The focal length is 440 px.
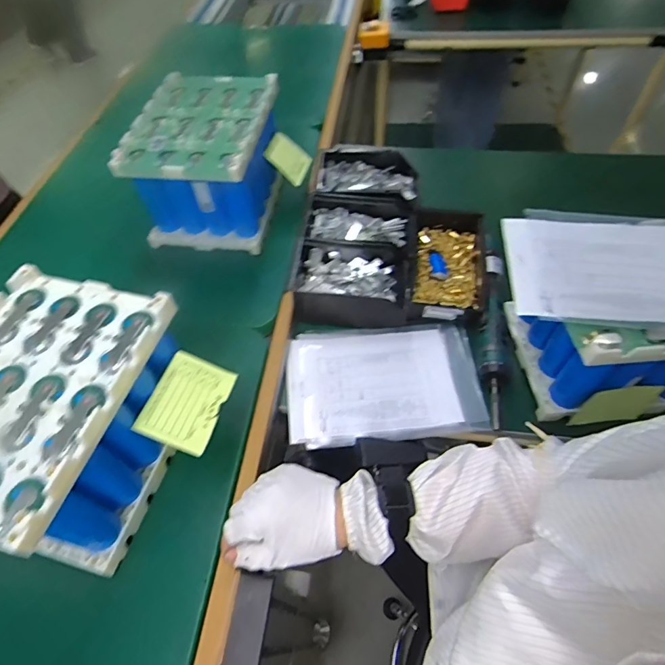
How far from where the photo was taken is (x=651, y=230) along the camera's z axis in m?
0.499

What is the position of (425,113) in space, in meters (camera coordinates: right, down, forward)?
(0.472, -1.110, 2.203)

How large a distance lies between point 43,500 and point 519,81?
8.925 ft

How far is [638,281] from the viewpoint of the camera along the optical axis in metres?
0.465

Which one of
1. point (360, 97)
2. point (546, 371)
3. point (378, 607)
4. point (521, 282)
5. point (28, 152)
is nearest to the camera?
point (521, 282)

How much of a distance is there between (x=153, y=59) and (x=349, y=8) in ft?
1.859

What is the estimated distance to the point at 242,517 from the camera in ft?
1.324

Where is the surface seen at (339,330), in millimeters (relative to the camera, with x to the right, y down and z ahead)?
(10, -3, 634)

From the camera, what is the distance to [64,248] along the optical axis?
2.799ft

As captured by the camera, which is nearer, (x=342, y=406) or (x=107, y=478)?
(x=107, y=478)

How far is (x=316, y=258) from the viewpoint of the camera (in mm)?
656

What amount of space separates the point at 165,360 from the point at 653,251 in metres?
0.544

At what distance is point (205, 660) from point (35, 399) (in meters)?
0.280

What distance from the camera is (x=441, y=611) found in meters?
0.458

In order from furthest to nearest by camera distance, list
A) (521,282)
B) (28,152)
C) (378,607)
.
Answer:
(28,152) → (378,607) → (521,282)

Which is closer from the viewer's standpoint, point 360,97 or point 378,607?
point 378,607

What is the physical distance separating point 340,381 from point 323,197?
1.001ft

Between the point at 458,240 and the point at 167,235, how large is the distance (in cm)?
45.3

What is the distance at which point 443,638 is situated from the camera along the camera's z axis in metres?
0.371

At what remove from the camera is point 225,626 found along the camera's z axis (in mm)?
409

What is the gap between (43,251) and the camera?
0.815 meters

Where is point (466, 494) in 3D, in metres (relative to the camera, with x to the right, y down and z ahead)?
(0.123, 0.149, 0.405)
